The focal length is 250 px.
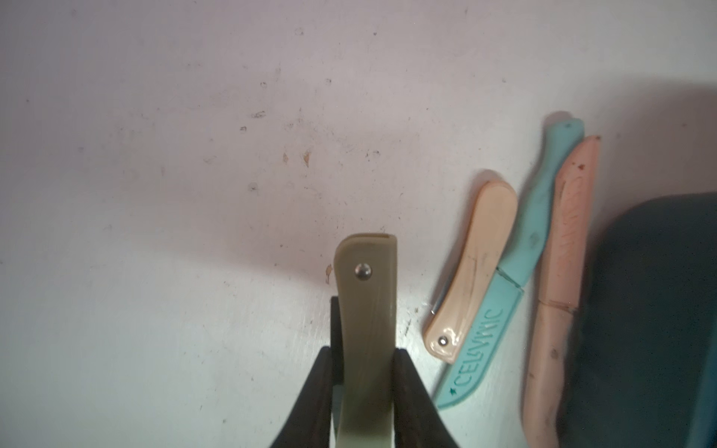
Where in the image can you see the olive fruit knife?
[366, 295]

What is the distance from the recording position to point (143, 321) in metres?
0.150

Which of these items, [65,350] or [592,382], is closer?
[592,382]

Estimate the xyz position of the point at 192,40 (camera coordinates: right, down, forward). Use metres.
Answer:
(-0.091, -0.092, 0.137)

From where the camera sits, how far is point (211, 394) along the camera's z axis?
6.06 inches

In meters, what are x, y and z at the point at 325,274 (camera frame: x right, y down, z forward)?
(-0.020, 0.030, 0.147)

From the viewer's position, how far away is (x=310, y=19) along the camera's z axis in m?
0.135

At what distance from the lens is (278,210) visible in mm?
144

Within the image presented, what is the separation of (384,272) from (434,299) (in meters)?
0.080

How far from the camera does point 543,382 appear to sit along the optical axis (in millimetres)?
140

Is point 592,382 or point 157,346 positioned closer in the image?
point 592,382

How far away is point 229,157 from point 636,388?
22.0cm

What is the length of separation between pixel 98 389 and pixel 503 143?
0.278 metres

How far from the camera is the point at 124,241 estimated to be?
14.6cm

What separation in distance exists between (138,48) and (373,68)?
0.425 feet

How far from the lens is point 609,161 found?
14.0 cm

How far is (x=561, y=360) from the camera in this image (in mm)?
137
